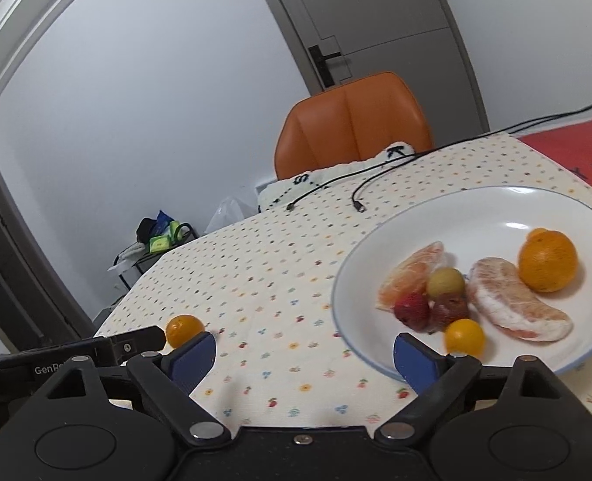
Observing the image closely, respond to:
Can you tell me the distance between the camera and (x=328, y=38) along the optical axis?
141.8 centimetres

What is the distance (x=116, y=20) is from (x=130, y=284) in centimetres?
177.7

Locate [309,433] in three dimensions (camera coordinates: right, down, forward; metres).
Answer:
(0.003, 0.037, 0.055)

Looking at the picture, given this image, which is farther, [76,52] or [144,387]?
[76,52]

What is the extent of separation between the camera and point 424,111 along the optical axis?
5.004ft

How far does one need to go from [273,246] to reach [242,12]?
1570 mm

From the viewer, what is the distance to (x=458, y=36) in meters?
1.285

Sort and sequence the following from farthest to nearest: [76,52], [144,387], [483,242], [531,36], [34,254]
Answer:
[34,254], [76,52], [531,36], [483,242], [144,387]

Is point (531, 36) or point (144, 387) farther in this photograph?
point (531, 36)

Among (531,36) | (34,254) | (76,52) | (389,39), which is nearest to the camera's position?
(531,36)

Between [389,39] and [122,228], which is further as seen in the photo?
[122,228]

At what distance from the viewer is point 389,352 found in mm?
176

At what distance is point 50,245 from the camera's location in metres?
2.182

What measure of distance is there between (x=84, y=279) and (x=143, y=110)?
1600 millimetres

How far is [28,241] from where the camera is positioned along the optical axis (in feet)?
6.570

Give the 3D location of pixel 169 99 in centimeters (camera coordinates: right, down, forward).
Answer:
(-73.1, -82.4, 165.8)

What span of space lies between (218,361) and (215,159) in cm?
168.9

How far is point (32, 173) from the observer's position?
1.961 meters

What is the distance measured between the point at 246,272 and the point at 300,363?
19.3 cm

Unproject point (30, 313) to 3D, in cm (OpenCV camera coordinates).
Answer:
(-269.2, 68.1, 240.7)

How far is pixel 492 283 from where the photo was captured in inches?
6.84

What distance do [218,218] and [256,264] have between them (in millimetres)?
1340

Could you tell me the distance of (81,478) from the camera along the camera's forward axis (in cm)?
3.4
